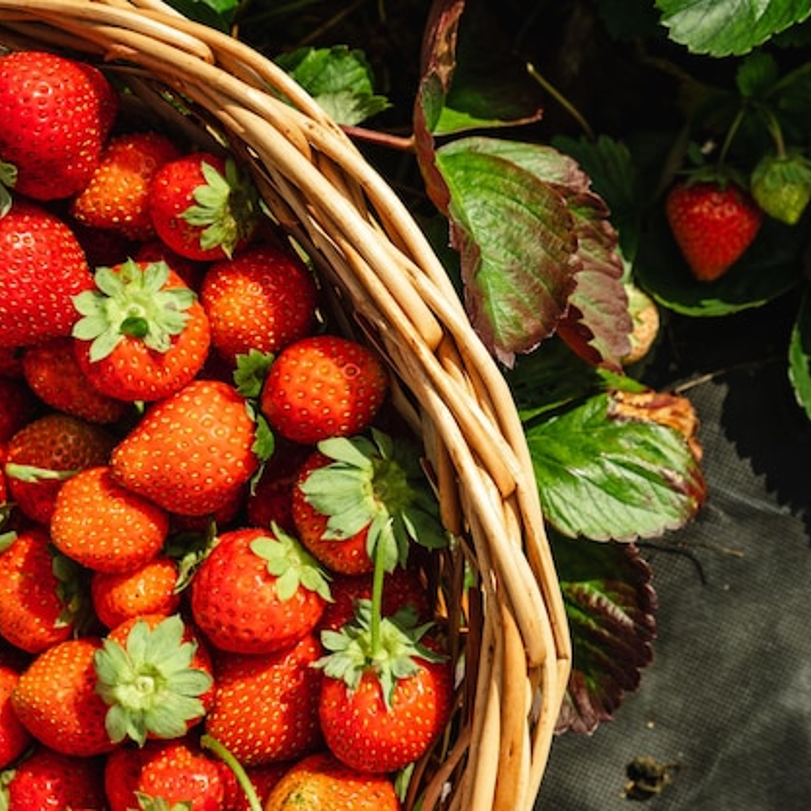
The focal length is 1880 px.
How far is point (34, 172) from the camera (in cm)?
46.6
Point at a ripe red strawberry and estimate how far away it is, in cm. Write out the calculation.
Location: (382, 693)
Edges: (368, 601), (384, 773)
Span in the image = √((384 − 368)² + (773 − 601)²) = 173 px
True span ≈ 4.3 cm
Distance = focal length × true span ÷ span in the image = 1880 × 4.3 ÷ 173 = 46.7 cm
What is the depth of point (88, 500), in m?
0.479
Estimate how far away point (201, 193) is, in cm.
46.5
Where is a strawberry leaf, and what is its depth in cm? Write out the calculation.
Location: (510, 242)
Edges: (489, 139), (531, 349)
Span in the image = √((531 − 489)² + (349 − 139)²) = 214 px
True span ≈ 5.9 cm
Distance = focal length × true span ÷ span in the image = 1880 × 5.9 ÷ 214 = 51.8 cm
